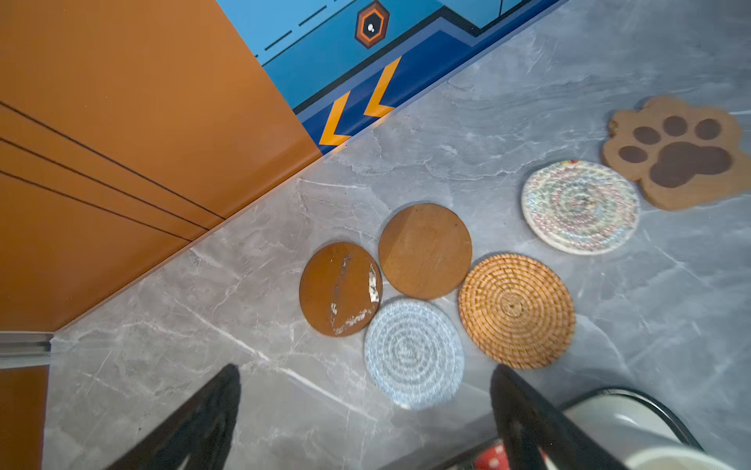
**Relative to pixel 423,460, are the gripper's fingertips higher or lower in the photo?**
higher

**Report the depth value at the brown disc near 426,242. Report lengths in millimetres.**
317 mm

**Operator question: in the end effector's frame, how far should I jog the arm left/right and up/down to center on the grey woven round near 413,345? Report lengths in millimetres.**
right by 54 mm; down by 150 mm

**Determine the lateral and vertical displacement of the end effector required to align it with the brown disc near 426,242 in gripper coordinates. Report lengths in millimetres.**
right by 76 mm; down by 66 mm

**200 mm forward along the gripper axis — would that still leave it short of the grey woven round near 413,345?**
no

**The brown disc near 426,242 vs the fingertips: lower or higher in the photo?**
higher

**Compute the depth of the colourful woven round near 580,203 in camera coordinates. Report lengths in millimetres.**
286 mm

